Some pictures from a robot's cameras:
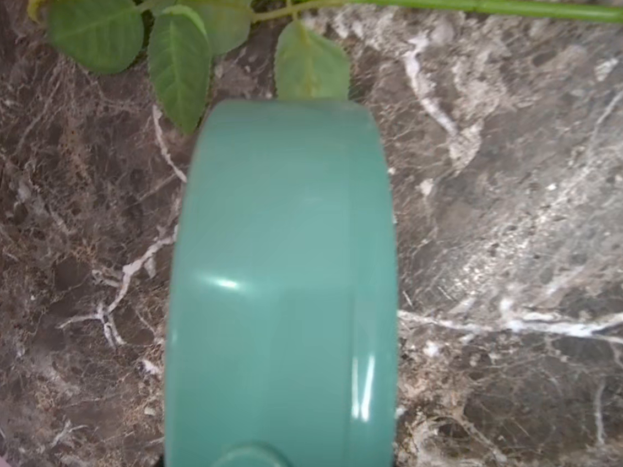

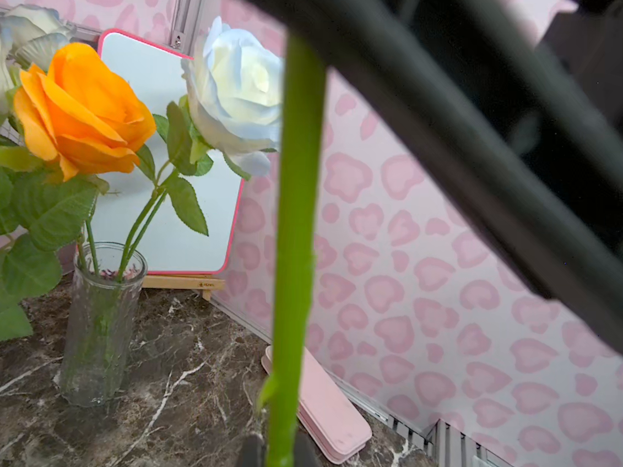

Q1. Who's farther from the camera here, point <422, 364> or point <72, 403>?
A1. Point <422, 364>.

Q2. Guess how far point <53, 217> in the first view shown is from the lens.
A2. 0.227 meters.

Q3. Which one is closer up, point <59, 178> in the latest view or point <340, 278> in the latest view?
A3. Point <59, 178> in the latest view.

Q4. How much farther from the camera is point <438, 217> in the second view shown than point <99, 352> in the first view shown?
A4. 0.395 meters.

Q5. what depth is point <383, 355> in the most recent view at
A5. 0.740 meters.

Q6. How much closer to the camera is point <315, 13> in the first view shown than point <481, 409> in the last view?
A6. 0.536 meters.

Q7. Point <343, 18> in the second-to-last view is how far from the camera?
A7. 0.164 meters.

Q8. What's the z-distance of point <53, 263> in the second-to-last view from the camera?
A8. 0.239 meters.

